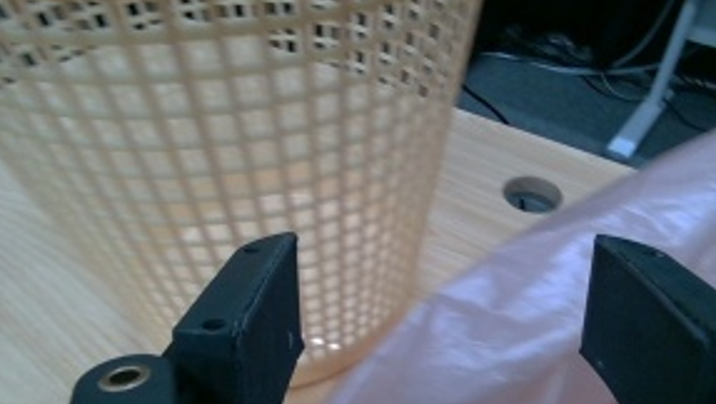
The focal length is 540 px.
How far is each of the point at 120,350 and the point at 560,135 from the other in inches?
59.60

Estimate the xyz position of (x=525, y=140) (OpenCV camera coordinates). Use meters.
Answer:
(0.159, -0.058, 0.509)

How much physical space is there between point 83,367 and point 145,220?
18.5cm

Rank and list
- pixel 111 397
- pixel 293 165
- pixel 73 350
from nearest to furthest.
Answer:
pixel 111 397
pixel 293 165
pixel 73 350

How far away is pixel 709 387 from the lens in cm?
6.5

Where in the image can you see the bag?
[517, 387]

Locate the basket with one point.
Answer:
(193,125)

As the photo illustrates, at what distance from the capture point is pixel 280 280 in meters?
0.091

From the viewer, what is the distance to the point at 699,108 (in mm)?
1682

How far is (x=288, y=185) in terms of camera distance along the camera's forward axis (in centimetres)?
20.3

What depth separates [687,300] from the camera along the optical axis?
0.073 m

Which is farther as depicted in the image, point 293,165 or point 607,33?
point 607,33

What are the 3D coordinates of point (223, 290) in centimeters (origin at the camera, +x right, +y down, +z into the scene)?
(-2.0, 1.3, 8.1)

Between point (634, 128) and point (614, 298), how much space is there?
1.682 metres

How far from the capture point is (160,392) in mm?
62

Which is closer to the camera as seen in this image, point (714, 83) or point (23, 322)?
point (23, 322)

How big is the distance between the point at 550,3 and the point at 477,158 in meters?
1.762

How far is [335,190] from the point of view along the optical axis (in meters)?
0.214

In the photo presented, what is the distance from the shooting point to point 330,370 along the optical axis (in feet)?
1.036
